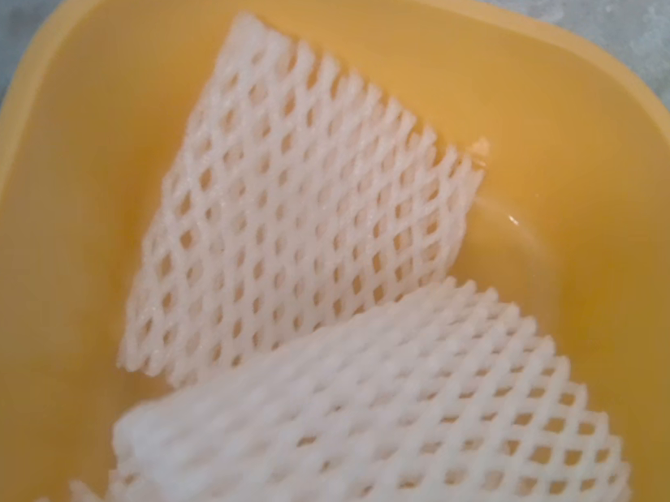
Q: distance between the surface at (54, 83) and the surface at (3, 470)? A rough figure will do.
Roughly 8 cm
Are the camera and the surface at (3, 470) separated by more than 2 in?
Yep
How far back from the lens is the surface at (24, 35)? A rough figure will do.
Roughly 21 cm
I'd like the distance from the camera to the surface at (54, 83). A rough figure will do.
Roughly 13 cm
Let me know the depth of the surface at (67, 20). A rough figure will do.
Roughly 13 cm
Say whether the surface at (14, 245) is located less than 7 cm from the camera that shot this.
Nope
